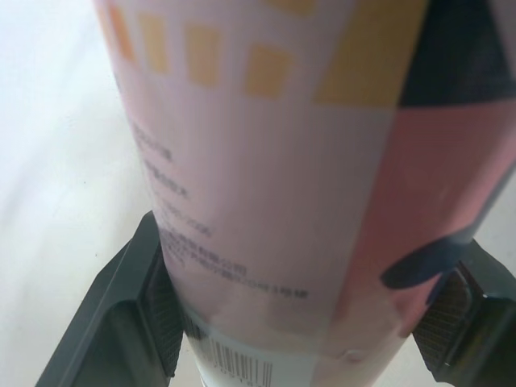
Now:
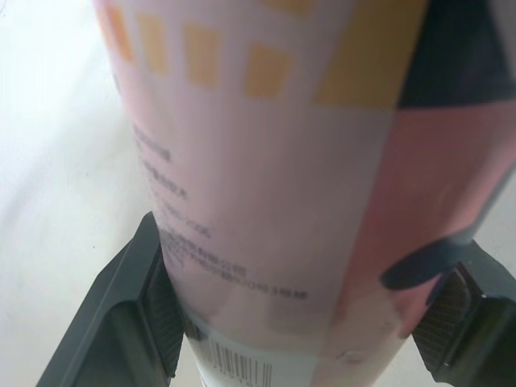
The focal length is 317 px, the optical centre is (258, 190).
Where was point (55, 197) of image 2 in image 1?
[54, 202]
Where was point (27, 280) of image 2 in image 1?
[32, 286]
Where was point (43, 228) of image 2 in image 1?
[44, 233]
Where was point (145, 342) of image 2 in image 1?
on the gripper
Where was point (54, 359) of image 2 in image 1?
on the gripper
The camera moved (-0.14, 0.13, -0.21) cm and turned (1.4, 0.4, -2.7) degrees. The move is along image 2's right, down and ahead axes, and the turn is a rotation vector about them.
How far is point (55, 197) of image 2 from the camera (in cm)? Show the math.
In image 1: (54, 202)
Lens distortion: small
With the camera's turn undone = (54, 202) rotated by (-1.4, -0.4, 2.7) degrees = (50, 200)
Disparity in x = 50 - 55 = -5 px, too small to triangulate
Estimated depth ~ 17.8 cm
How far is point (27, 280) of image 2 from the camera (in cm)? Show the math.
In image 1: (32, 286)
Lens distortion: too large to triangulate
Estimated depth ~ 16.8 cm
